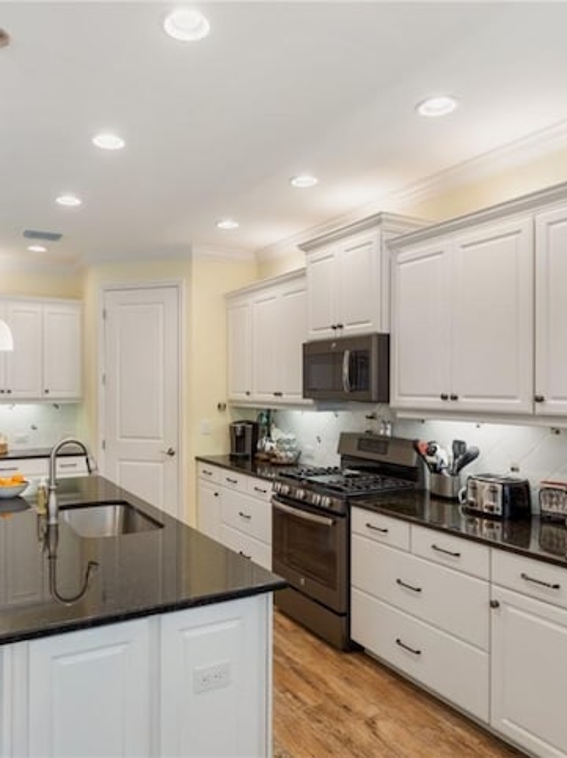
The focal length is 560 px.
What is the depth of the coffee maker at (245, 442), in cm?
500.0
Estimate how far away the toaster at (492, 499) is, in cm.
277.7
